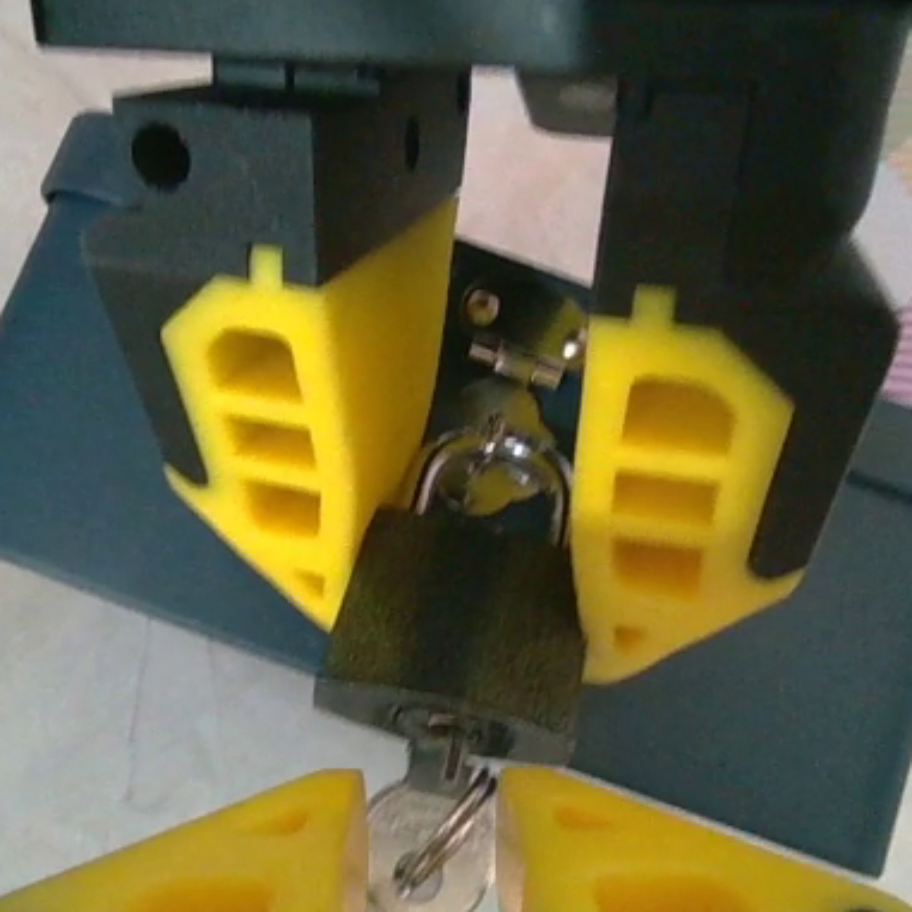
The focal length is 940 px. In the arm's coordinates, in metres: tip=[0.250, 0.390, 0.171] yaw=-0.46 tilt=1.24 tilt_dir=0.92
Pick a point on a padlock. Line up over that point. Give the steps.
Padlock: pixel (453, 633)
Where the gripper would land: below the picture
Error right in the picture ≈ 0.005 m
Error up in the picture ≈ 0.025 m
Picture right, in the arm's axes = (cos(yaw), sin(yaw)) = (cos(-0.46), sin(-0.46)) = (0.896, -0.444)
Picture up, in the arm's axes = (-sin(yaw), cos(yaw)) = (0.444, 0.896)
Move = error right × picture right + error up × picture up = 0.005 × (0.896, -0.444) + 0.025 × (0.444, 0.896) = (0.016, 0.020) m
Goal = tip + move = (0.250, 0.390) + (0.016, 0.020) = (0.266, 0.410) m
Distance to move = √(0.016² + 0.020²) = 0.026 m
Already lined up (within 0.02 m)? 0.026 ≥ 0.02, so no
